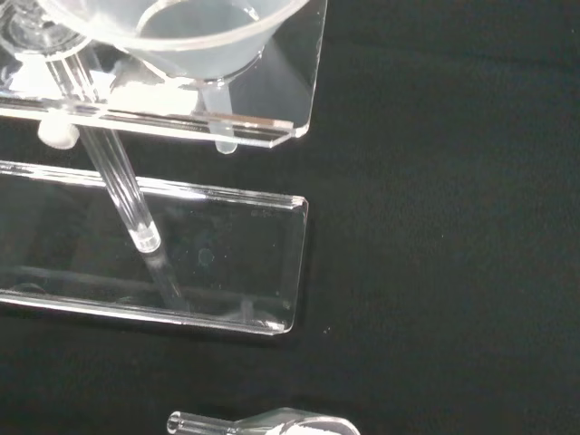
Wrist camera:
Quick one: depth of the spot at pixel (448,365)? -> 331mm
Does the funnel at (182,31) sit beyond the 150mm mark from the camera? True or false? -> true
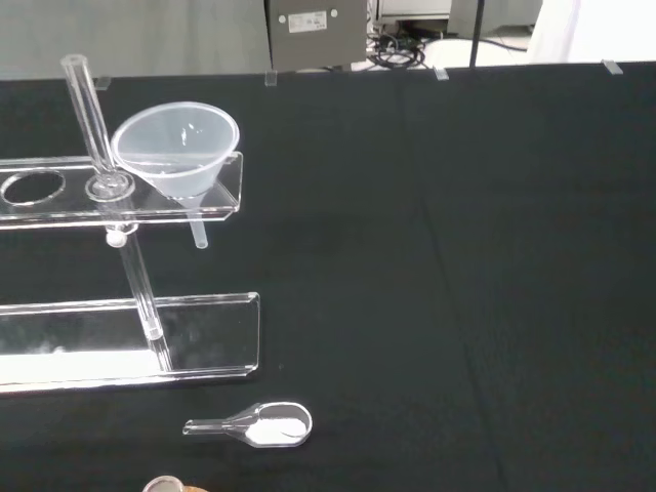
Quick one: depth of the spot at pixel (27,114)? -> 902mm
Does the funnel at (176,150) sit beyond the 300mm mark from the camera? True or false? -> true
